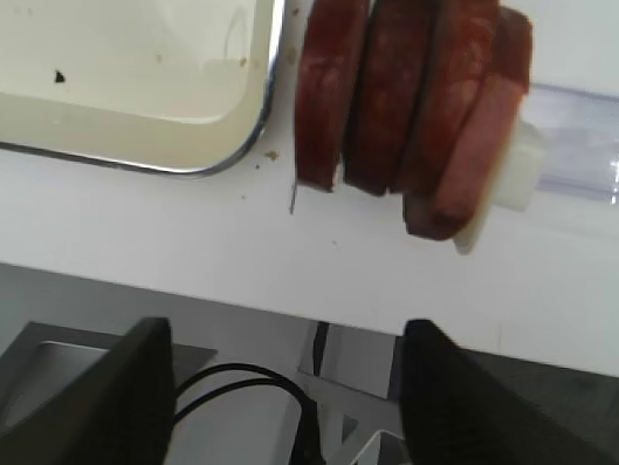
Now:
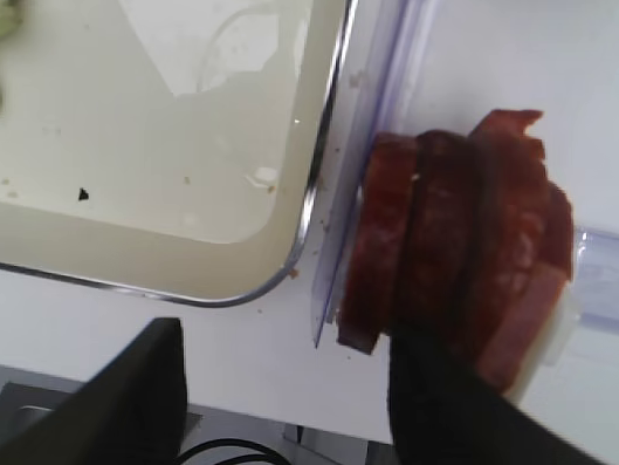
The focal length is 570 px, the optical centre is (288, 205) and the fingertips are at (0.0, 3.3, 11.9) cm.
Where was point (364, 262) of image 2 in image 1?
[309, 86]
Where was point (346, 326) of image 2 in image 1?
[303, 163]
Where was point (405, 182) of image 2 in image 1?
out of view
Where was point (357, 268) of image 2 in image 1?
[303, 95]
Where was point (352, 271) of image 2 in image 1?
[299, 99]
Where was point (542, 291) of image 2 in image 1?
[498, 106]
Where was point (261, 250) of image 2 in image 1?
[235, 122]
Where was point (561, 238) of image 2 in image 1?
[518, 52]
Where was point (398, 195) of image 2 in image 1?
[343, 10]
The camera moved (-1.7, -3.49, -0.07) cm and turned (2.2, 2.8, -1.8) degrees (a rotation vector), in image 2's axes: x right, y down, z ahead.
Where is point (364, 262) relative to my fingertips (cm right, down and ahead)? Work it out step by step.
Same point in image 1: (309, 86)
Lens distortion: small
With the camera's turn undone = (309, 86) rotated by (-2.2, -2.8, 1.8) degrees = (284, 109)
Shift in y = 109 − 262 = -153 px
Pixels from centre = 109 − 205 = -96 px
Depth = (focal length × move down − pixels from centre × move ahead) ÷ shift = (570 × (-3.49) − (-96) × (-0.07)) ÷ (-153) = (-1989.3 − 6.72) ÷ (-153) = -1996.02 ÷ (-153) = 13.0 cm
Right of the camera = (x − centre x) × depth ÷ focal length = (364 − 288) × 13.0 ÷ 570 = 1.7 cm
Down from the camera = (y − centre y) × depth ÷ focal length = (262 − 205) × 13.0 ÷ 570 = 1.3 cm
From the fingertips = (right, down, depth) − fingertips = (1.7, 1.3, 13.0) − (0.0, 3.3, 11.9) = (1.7, -2.0, 1.1) cm
Between the fingers? no
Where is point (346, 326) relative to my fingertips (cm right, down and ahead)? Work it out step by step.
Same point in image 1: (303, 163)
Lens distortion: small
With the camera's turn undone = (303, 163) rotated by (-2.2, -2.8, 1.8) degrees = (276, 185)
Shift in y = 185 − 326 = -141 px
Pixels from centre = 185 − 205 = -20 px
Depth = (focal length × move down − pixels from centre × move ahead) ÷ shift = (570 × (-3.49) − (-20) × (-0.07)) ÷ (-141) = (-1989.3 − 1.4) ÷ (-141) = -1990.7 ÷ (-141) = 14.1 cm
Right of the camera = (x − centre x) × depth ÷ focal length = (346 − 288) × 14.1 ÷ 570 = 1.4 cm
Down from the camera = (y − centre y) × depth ÷ focal length = (326 − 205) × 14.1 ÷ 570 = 3.0 cm
From the fingertips = (right, down, depth) − fingertips = (1.4, 3.0, 14.1) − (0.0, 3.3, 11.9) = (1.4, -0.3, 2.2) cm
Between the fingers? no
